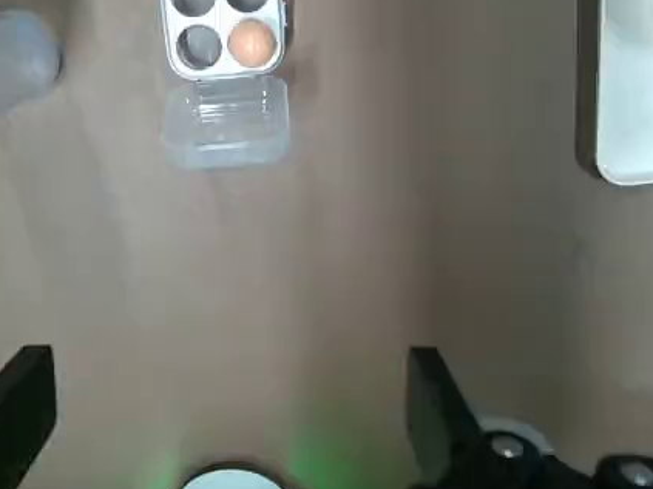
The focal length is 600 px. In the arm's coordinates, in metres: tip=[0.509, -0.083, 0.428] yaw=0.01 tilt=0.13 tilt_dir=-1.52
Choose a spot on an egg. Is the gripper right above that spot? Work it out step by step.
Egg: at (252, 43)
Spot straight below the gripper: (261, 112)
Error right in the picture ≈ -0.006 m
Error up in the picture ≈ 0.055 m
Picture right, in the arm's axes = (cos(yaw), sin(yaw)) = (cos(0.01), sin(0.01)) = (1.000, 0.010)
Picture up, in the arm's axes = (-sin(yaw), cos(yaw)) = (-0.010, 1.000)
Move = error right * picture right + error up * picture up = -0.006 * (1.000, 0.010) + 0.055 * (-0.010, 1.000) = (-0.007, 0.055) m
Target = tip + move = (0.509, -0.083) + (-0.007, 0.055) = (0.502, -0.028) m
Length of the move = sqrt((-0.007)^2 + 0.055^2) = 0.055 m
Lined up (within 0.02 m)? 0.055 >= 0.02, so no
